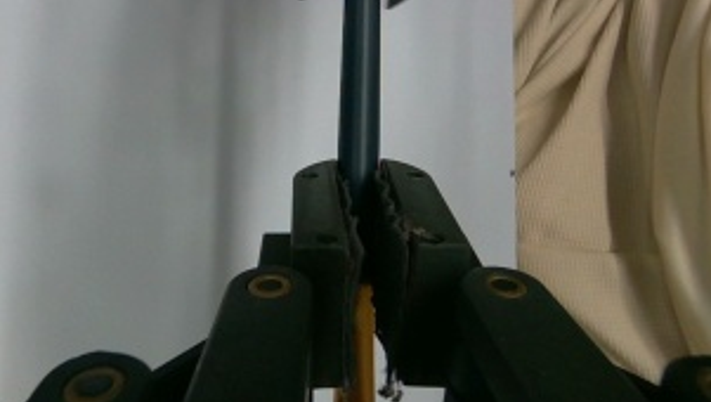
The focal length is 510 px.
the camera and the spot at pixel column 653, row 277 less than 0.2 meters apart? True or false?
False
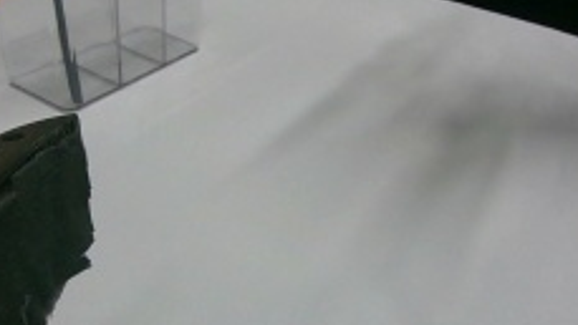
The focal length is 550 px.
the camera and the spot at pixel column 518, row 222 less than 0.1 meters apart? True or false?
False
